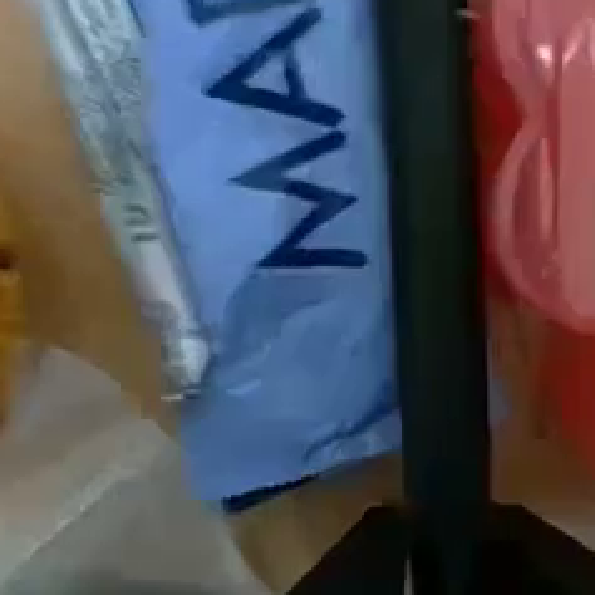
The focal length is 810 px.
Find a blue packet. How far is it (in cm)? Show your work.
Pixel: (252, 3)
Edge pixels: (172, 218), (388, 203)
Span in the image = sqrt((388 - 172)**2 + (218 - 203)**2) = 217 px
Physical span ~ 2.3 cm
Distance = focal length * physical span / span in the image = 810 * 2.3 / 217 = 8.6 cm
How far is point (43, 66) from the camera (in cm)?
9.5
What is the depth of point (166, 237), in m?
0.086
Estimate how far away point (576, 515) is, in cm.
10.9
